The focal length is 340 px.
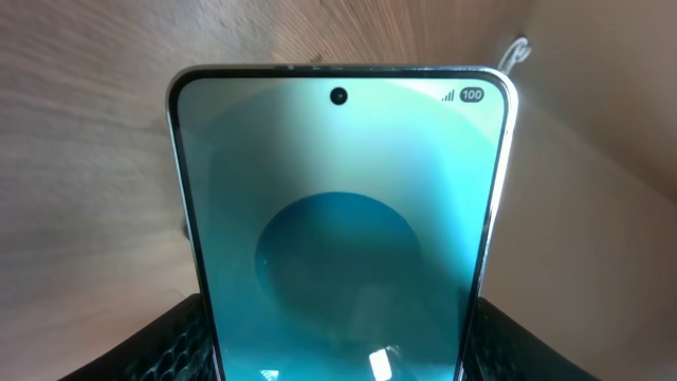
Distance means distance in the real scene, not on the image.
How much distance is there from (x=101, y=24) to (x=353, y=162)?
0.107 m

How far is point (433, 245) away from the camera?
0.259 ft

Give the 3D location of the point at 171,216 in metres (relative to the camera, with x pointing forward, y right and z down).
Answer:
(0.228, -0.112, 0.017)

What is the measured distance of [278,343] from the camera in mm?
88

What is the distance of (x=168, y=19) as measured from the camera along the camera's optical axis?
131 mm

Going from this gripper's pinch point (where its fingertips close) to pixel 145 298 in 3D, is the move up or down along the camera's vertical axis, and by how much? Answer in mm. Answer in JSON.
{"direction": "down", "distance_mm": 57}

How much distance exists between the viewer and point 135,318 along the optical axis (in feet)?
0.980

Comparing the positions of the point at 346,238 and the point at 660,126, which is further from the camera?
the point at 660,126

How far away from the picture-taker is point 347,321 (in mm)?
86

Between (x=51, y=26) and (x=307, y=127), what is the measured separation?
9.8 centimetres

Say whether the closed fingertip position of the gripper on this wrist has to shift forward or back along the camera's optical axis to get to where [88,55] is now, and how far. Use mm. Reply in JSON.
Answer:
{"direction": "forward", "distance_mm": 23}

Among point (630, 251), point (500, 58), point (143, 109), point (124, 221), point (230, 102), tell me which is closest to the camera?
point (230, 102)

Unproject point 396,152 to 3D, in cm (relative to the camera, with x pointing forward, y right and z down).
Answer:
(7.2, 1.2, -0.8)

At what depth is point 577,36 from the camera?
553 millimetres

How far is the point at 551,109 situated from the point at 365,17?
2.504ft

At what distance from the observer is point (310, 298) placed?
8.4cm

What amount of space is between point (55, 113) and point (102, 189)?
5.2cm

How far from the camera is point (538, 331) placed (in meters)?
0.857

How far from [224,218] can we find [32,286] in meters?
0.175

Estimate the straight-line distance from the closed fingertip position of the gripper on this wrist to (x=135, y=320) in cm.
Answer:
28.6

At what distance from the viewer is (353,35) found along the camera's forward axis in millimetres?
238

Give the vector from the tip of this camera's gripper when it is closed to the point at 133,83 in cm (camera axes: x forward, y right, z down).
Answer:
(4.4, -8.3, -7.8)

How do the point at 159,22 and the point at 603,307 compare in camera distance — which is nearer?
the point at 159,22

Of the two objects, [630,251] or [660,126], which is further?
[630,251]

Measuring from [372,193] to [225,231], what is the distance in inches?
1.34

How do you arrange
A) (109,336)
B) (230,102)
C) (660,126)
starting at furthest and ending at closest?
1. (660,126)
2. (109,336)
3. (230,102)

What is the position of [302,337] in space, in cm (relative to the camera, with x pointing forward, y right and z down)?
(8.8, -1.0, 3.7)
